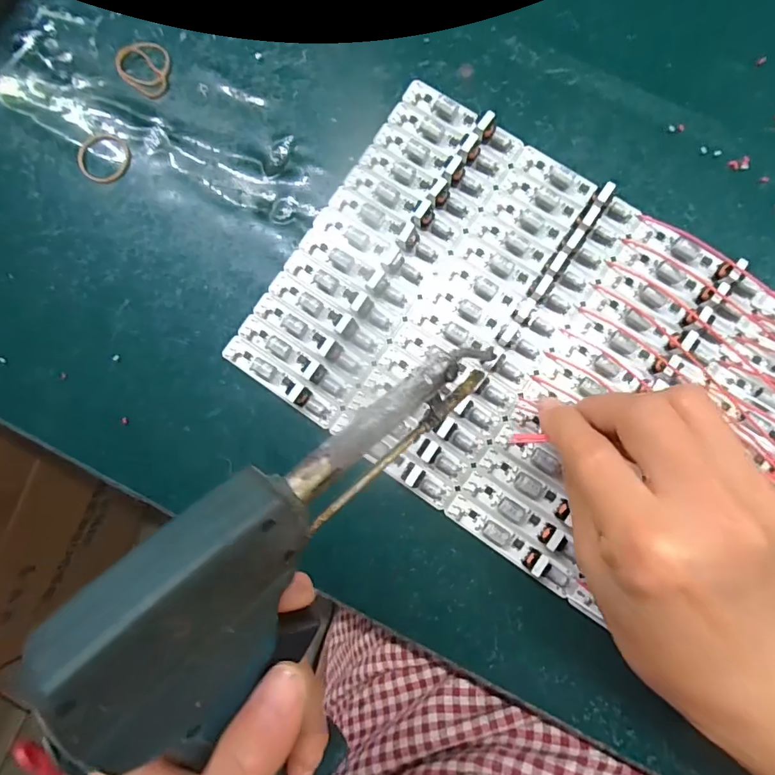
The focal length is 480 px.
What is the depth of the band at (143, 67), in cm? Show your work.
Opposite edges: (146, 41), (146, 97)
Real size ~ 3.4 cm
Apparent size = 97 - 41 = 56 px
Depth = focal length * real size / apparent size = 480 * 3.4 / 56 = 29.1 cm
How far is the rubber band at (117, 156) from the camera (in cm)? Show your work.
Opposite edges: (76, 158), (132, 158)
Real size ~ 3.4 cm
Apparent size = 132 - 76 = 56 px
Depth = focal length * real size / apparent size = 480 * 3.4 / 56 = 29.1 cm
